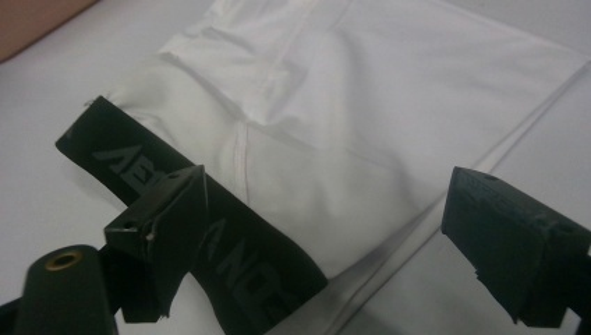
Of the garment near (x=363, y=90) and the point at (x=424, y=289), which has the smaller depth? the point at (x=424, y=289)
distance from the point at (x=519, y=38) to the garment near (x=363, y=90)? 10 centimeters
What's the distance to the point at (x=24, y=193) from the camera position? 17 centimeters
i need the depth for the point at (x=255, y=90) 18 centimeters
